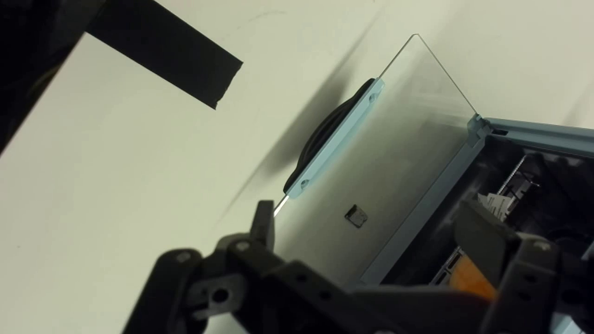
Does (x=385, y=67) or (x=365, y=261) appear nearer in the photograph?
(x=385, y=67)

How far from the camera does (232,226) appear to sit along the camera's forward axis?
34.6cm

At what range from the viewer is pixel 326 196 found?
37.4cm

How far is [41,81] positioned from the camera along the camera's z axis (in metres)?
0.26

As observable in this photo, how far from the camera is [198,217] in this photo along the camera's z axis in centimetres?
33.2

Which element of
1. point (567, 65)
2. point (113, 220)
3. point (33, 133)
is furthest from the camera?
point (567, 65)

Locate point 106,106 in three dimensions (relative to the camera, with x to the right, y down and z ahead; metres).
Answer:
(-0.159, -0.051, 0.282)

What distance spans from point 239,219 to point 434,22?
0.970ft

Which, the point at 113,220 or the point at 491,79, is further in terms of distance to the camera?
the point at 491,79

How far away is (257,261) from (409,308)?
0.05 meters

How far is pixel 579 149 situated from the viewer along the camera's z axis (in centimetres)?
25.3

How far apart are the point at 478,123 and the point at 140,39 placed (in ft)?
1.09

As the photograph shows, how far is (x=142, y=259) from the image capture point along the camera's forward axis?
0.32 meters

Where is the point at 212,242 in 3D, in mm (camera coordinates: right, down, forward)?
(-87, 75, 343)

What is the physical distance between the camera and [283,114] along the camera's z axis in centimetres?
33.5

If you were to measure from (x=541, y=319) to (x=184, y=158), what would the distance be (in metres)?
0.29

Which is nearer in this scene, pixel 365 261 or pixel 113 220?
pixel 113 220

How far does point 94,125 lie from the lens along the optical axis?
28.2 cm

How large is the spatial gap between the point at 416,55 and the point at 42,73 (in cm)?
34.6

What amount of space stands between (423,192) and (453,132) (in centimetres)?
8.1

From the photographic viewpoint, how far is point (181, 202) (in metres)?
0.32

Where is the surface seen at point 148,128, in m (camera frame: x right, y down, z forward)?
(-0.131, -0.034, 0.297)

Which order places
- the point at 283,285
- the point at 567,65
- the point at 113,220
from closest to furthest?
the point at 283,285
the point at 113,220
the point at 567,65
